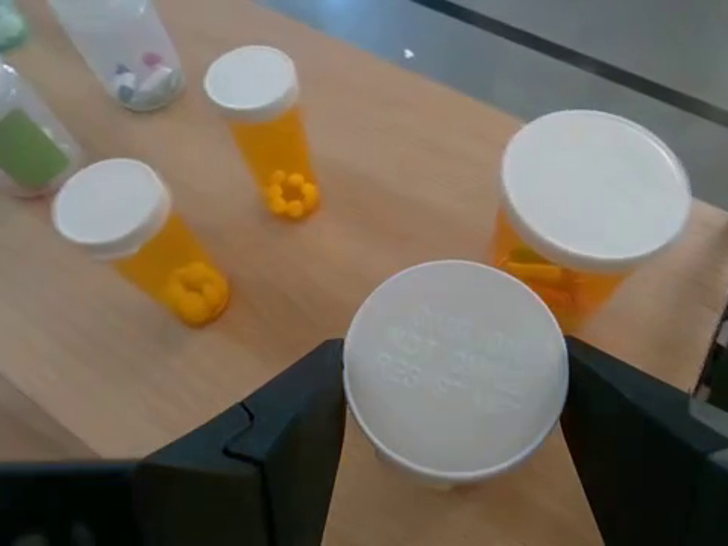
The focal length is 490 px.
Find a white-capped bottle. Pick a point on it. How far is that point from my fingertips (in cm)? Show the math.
Where the fingertips would meet: pixel (455, 357), depth ≈ 10.9 cm
White-capped bottle: pixel (455, 369), depth ≈ 9.4 cm
Ahead = object depth - fingertip depth = 9.4 - 10.9 = -1.5 cm
Right of the fingertips ≈ -0.1 cm
Down from the fingertips ≈ 0.0 cm
Straight-line distance = sqrt(ahead^2 + right^2 + down^2) = sqrt((-1.5)^2 + (-0.1)^2 + 0.0^2) = 1.5 cm
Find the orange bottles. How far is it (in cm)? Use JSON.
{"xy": [141, 240], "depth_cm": 12.2}
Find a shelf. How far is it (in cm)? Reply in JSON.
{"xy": [367, 197], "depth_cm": 18.9}
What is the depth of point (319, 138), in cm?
20.2
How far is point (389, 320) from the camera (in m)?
0.099
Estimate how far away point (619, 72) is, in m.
1.501
